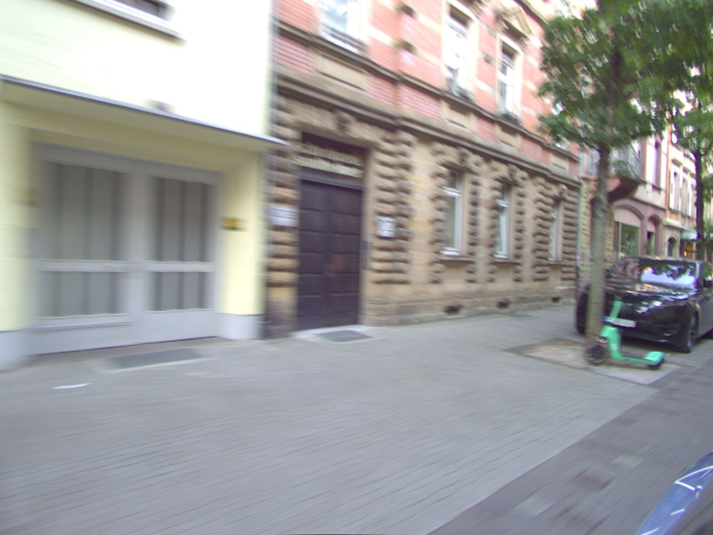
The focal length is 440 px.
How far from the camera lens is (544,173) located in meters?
13.8

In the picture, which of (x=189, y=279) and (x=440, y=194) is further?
(x=440, y=194)

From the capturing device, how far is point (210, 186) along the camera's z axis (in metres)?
6.85

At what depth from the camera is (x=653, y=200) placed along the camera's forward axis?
72.5ft

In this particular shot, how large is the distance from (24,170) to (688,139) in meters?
13.6

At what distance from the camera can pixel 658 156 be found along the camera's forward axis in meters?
23.4

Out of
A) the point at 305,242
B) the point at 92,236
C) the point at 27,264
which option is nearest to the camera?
the point at 27,264

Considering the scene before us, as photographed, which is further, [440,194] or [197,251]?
[440,194]

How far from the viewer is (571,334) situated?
9261 mm

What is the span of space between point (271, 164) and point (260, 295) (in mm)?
2032

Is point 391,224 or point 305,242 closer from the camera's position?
point 305,242

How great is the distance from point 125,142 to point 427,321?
669 centimetres

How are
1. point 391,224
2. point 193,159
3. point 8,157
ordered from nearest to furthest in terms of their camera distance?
point 8,157 < point 193,159 < point 391,224

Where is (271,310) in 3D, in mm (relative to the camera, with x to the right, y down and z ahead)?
(-1397, 682, 7153)

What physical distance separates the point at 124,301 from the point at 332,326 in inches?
146

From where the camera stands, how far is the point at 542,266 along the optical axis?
1384cm

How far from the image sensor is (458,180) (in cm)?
1110

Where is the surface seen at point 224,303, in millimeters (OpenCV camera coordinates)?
(-2126, 564, 7023)

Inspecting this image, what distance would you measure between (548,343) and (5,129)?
8.71 metres

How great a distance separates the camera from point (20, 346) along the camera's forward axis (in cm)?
498

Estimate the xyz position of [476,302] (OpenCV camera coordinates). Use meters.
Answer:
(2.98, 0.83, 11.23)

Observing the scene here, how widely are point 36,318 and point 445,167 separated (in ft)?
26.7

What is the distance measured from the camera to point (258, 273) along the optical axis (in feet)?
23.0
